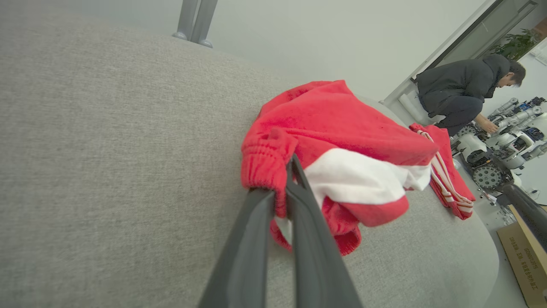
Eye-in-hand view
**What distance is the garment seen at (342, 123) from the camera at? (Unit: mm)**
~138 millimetres

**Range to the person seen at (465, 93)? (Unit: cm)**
~182.9 centimetres

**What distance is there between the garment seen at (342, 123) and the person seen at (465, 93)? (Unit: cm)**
~243.4 centimetres

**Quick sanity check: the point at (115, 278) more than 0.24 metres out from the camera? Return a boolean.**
False

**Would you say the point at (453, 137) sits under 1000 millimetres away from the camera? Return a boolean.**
False

